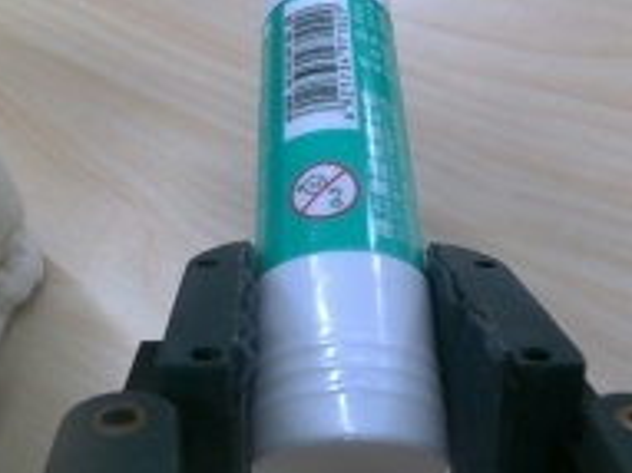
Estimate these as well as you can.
Operator: need distance the surface at x=534, y=34 to the surface at x=613, y=362
Robot: 4.1 in
Operator: Work out how far the surface at x=534, y=34 is from the camera's viewpoint.
Robot: 8.4 in
Operator: which one is more distant the surface at x=220, y=41 or the surface at x=382, y=262
Robot: the surface at x=220, y=41
